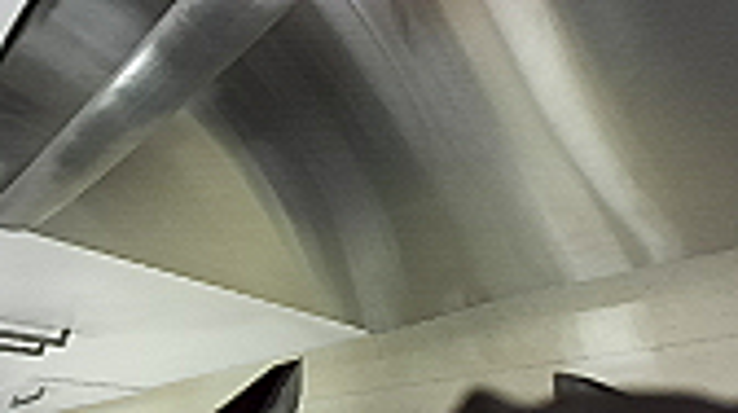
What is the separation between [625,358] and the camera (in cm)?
66.5

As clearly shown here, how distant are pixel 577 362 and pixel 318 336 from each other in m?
0.50

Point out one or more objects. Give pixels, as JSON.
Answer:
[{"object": "dishwasher", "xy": [463, 164]}]

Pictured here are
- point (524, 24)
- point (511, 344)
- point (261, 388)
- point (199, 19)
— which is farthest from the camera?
point (511, 344)

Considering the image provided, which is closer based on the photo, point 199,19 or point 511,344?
point 199,19

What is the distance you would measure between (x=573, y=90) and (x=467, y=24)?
4.39 inches

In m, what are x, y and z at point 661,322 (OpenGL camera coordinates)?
(0.483, -0.191, -0.656)

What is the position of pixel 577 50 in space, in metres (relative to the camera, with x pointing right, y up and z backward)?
(0.142, 0.106, -0.269)

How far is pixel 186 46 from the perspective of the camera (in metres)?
0.17

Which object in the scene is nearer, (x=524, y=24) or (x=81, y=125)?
(x=81, y=125)

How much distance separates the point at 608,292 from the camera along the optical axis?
2.350 feet

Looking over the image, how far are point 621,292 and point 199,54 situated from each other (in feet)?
2.54

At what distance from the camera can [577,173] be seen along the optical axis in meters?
0.39

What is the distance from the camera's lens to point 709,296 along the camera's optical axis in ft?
2.08

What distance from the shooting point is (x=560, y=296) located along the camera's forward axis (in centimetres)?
75.7

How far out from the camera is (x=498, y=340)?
793 mm

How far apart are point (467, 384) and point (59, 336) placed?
2.734 feet

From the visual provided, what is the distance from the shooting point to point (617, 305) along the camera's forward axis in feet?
2.30
